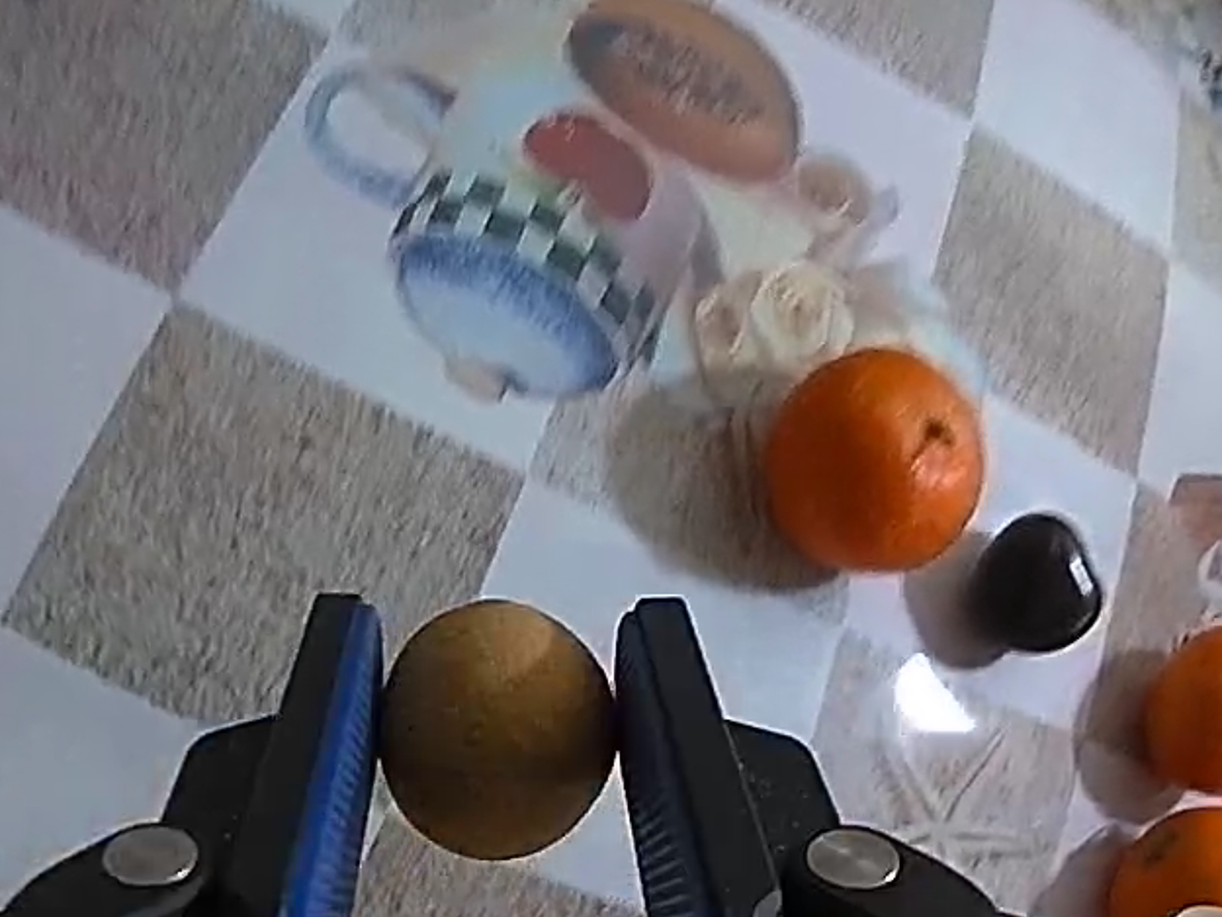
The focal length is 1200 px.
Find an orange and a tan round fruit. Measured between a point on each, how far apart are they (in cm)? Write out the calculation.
Orange: at (871, 458), depth: about 18.8 cm
Tan round fruit: at (501, 706), depth: about 10.4 cm
Offset across the image: about 6.2 cm
Depth offset = 18.8 - 10.4 = 8.4 cm
Distance = sqrt(offset across the image^2 + depth offset^2) = sqrt(6.2^2 + 8.4^2) = 10.4 cm
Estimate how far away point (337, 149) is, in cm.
21.4
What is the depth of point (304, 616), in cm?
18.2
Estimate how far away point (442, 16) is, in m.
0.231
